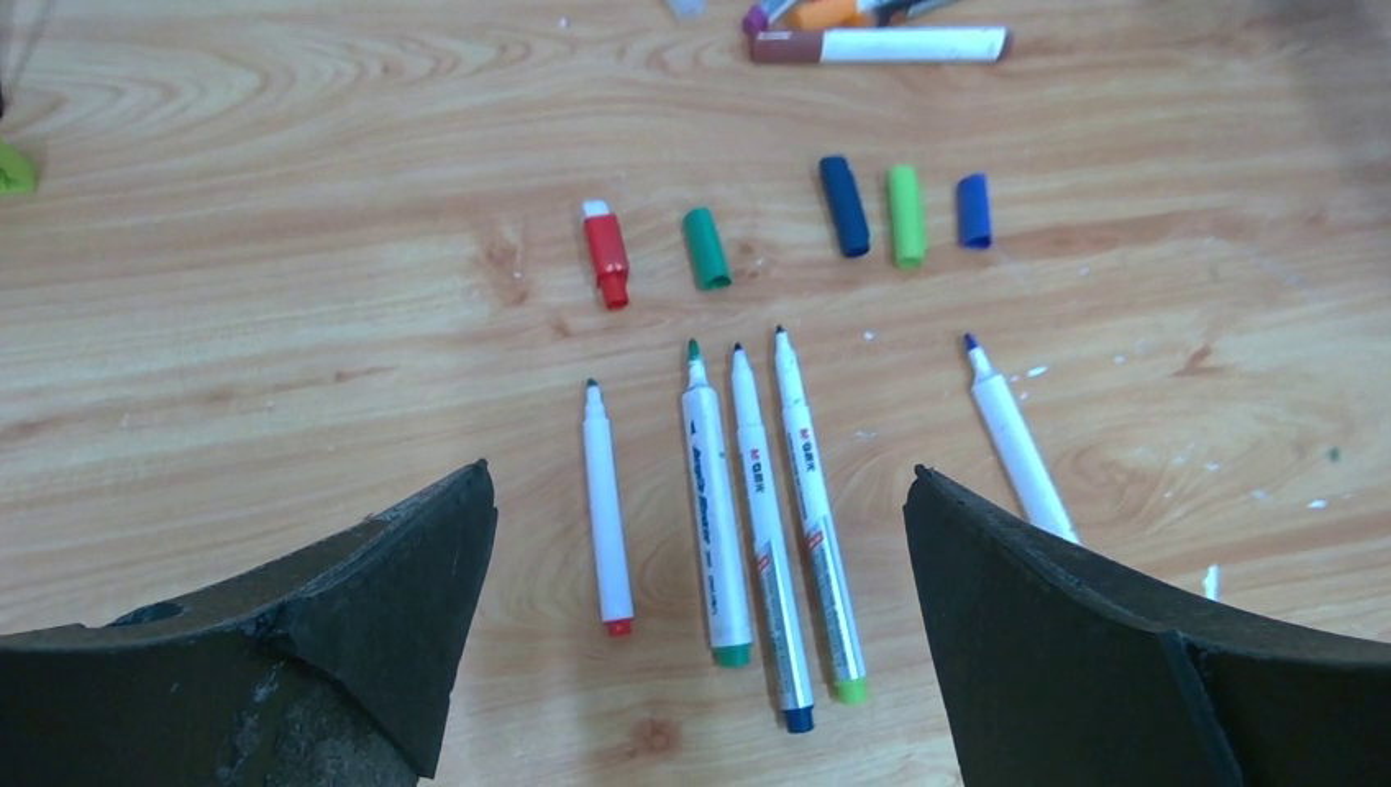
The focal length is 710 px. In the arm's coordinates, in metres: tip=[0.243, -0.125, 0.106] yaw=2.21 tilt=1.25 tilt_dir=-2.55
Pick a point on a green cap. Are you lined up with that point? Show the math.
Green cap: pixel (702, 236)
Spot straight below the gripper: (665, 549)
Error right in the picture ≈ 0.010 m
Error up in the picture ≈ 0.114 m
Picture right, in the arm's axes = (cos(yaw), sin(yaw)) = (cos(2.21), sin(2.21)) = (-0.597, 0.803)
Picture up, in the arm's axes = (-sin(yaw), cos(yaw)) = (-0.803, -0.597)
Move = error right × picture right + error up × picture up = 0.010 × (-0.597, 0.803) + 0.114 × (-0.803, -0.597) = (-0.098, -0.060) m
Goal = tip + move = (0.243, -0.125) + (-0.098, -0.060) = (0.145, -0.185) m
Length of the move = √((-0.098)² + (-0.060)²) = 0.115 m
Lined up (within 0.02 m)? 0.115 ≥ 0.02, so no
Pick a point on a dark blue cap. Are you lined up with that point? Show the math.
Dark blue cap: pixel (837, 179)
Spot straight below the gripper: (665, 549)
Error right in the picture ≈ 0.064 m
Error up in the picture ≈ 0.145 m
Picture right, in the arm's axes = (cos(yaw), sin(yaw)) = (cos(2.21), sin(2.21)) = (-0.597, 0.803)
Picture up, in the arm's axes = (-sin(yaw), cos(yaw)) = (-0.803, -0.597)
Move = error right × picture right + error up × picture up = 0.064 × (-0.597, 0.803) + 0.145 × (-0.803, -0.597) = (-0.155, -0.035) m
Goal = tip + move = (0.243, -0.125) + (-0.155, -0.035) = (0.088, -0.160) m
Length of the move = √((-0.155)² + (-0.035)²) = 0.159 m
Lined up (within 0.02 m)? 0.159 ≥ 0.02, so no
